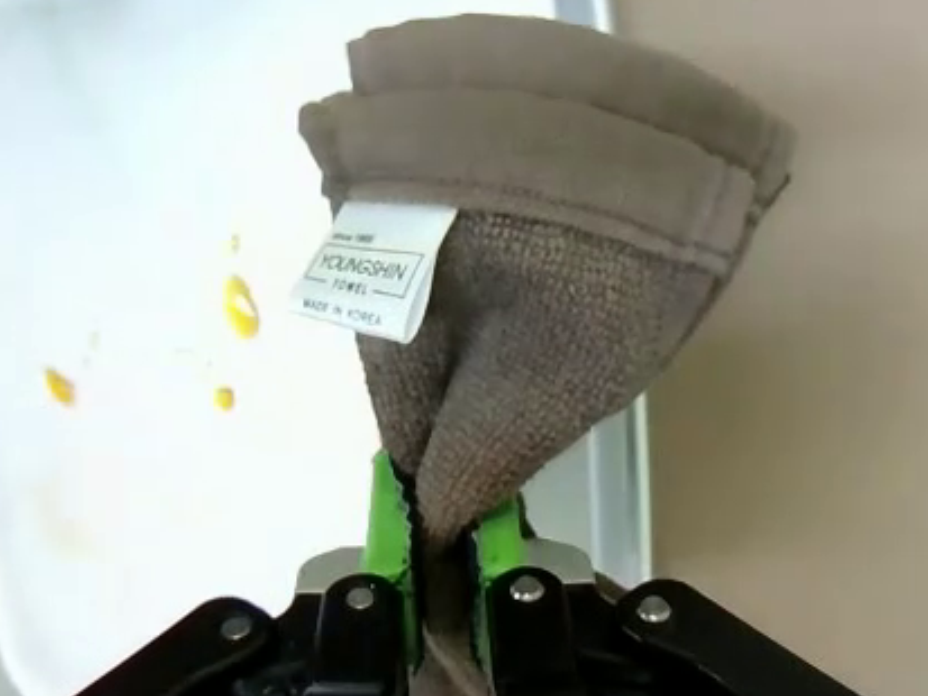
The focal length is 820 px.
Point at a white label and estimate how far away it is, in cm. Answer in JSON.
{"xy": [369, 275], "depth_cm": 12.0}
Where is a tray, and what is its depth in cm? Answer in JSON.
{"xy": [79, 88], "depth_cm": 28.9}
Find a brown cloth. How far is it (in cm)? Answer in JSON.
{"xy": [614, 178], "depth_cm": 10.8}
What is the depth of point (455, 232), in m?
0.114
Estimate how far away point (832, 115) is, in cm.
23.8
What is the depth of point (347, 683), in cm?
8.5
